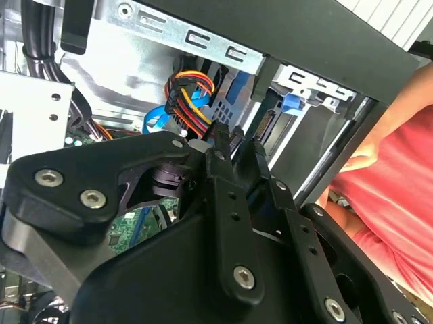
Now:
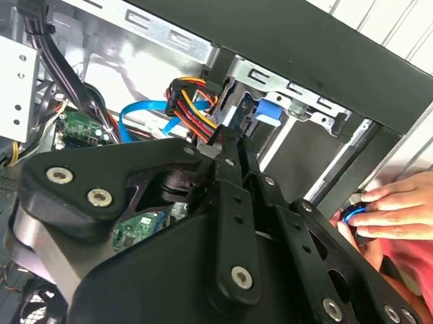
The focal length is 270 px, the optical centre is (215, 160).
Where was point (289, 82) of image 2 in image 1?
[318, 78]
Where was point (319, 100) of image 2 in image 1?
[337, 89]
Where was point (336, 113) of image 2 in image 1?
[347, 97]
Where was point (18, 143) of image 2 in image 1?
out of view
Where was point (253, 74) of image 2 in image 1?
[292, 76]
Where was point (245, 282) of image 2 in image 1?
on the gripper
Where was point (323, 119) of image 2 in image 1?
[331, 102]
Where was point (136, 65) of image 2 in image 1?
[98, 56]
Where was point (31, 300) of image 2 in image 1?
out of view
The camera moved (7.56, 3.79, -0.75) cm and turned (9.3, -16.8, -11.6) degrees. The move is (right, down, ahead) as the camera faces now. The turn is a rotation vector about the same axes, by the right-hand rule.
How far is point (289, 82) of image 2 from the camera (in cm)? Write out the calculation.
In image 1: (318, 78)
Lens distortion: small
With the camera's turn undone = (318, 78) rotated by (-9.3, 16.8, 11.6) degrees = (431, 148)
Disparity in x = 431 - 289 = 142 px
Pixels from centre = 431 - 215 = 216 px
Depth = (focal length * move right - pixels from centre * move ahead) / disparity = (270 * 7.56 - 216 * (-0.75)) / 142 = (2041.2 - (-162)) / 142 = 2203.2 / 142 = 15.5 cm
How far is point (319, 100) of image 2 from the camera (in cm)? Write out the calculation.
In image 1: (337, 89)
Lens distortion: small
With the camera's turn undone = (337, 89) rotated by (-9.3, 16.8, 11.6) degrees = (456, 164)
Disparity in x = 456 - 319 = 137 px
Pixels from centre = 456 - 215 = 241 px
Depth = (focal length * move right - pixels from centre * move ahead) / disparity = (270 * 7.56 - 241 * (-0.75)) / 137 = (2041.2 - (-180.75)) / 137 = 2221.95 / 137 = 16.2 cm
